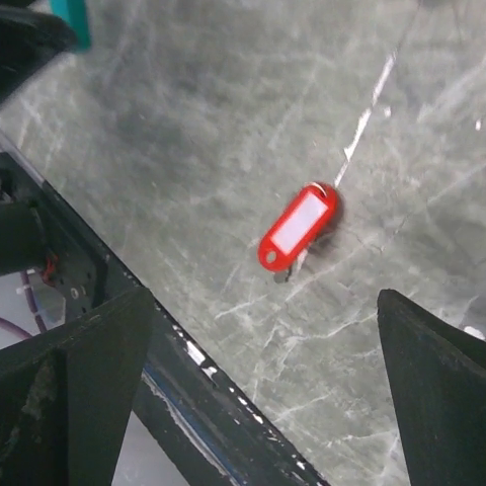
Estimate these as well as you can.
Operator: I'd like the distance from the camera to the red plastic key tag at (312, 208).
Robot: 0.204 m.
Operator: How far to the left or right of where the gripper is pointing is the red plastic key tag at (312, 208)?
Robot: Right by 0.020 m.
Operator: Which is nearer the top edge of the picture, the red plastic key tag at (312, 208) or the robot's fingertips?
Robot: The red plastic key tag at (312, 208).
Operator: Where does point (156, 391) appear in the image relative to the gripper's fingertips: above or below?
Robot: Below.
